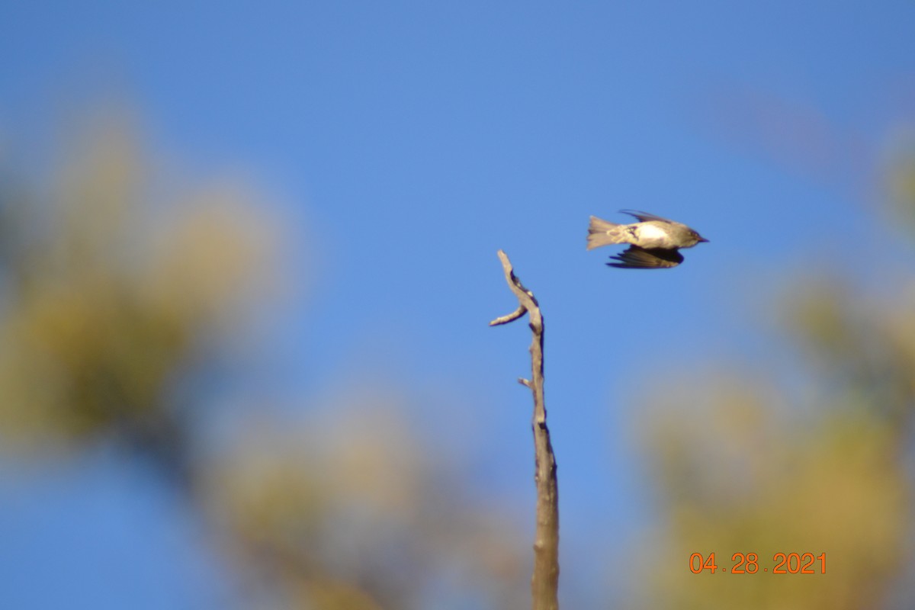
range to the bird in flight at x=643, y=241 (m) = 1.617
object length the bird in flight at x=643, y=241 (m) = 0.140
